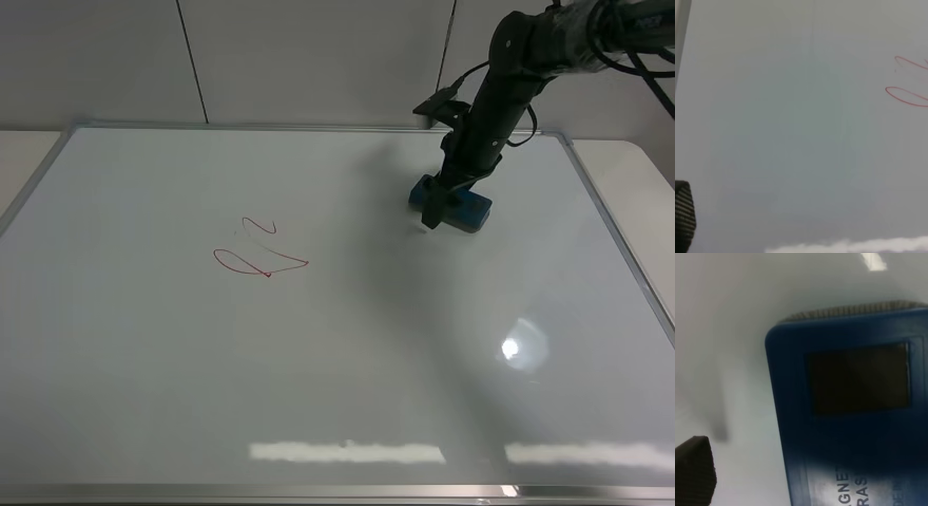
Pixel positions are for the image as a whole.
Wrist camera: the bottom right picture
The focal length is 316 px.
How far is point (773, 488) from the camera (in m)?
0.124
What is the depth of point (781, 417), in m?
0.099
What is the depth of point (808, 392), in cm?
9.7
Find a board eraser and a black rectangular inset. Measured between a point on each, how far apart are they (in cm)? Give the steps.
Board eraser: at (860, 406), depth ≈ 9.7 cm
Black rectangular inset: at (856, 376), depth ≈ 9.5 cm
Gap in the image plane ≈ 0.9 cm
Depth gap = 9.7 − 9.5 = 0.2 cm
Distance = √(gap in the image plane² + depth gap²) = √(0.9² + 0.2²) = 0.9 cm
